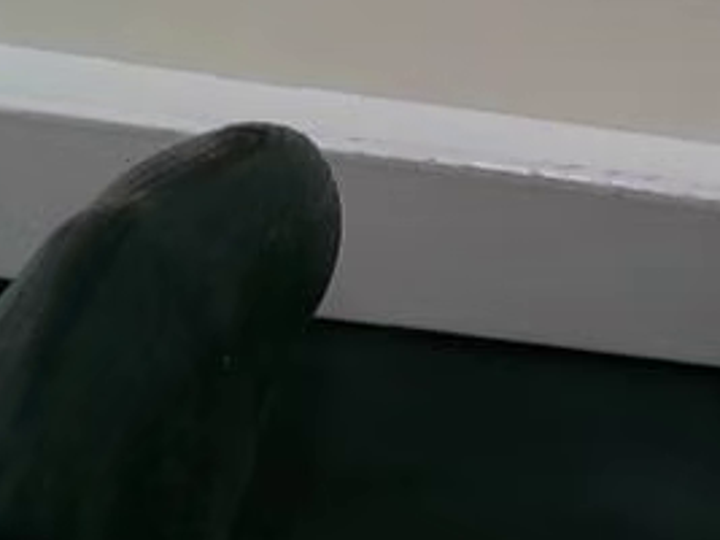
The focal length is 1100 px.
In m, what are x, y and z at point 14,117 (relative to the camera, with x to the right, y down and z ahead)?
(-0.036, -0.017, 0.123)

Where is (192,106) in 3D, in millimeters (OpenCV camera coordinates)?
(-24, -24, 164)

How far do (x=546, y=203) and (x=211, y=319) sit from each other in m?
0.057

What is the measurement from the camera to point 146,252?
0.243 ft

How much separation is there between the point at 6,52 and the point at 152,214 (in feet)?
0.346

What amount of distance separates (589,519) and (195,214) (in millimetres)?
75

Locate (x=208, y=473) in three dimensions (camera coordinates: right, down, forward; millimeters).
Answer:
(-9, 13, 77)

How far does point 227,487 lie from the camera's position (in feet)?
0.268

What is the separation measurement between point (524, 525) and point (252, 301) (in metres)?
0.064

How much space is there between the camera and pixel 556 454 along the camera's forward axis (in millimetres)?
139

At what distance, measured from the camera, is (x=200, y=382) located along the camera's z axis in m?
0.075

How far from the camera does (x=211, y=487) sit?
0.078 meters

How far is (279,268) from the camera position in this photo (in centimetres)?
9.0

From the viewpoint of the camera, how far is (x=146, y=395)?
69 mm

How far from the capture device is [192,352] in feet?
0.245

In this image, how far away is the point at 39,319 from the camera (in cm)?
6.8
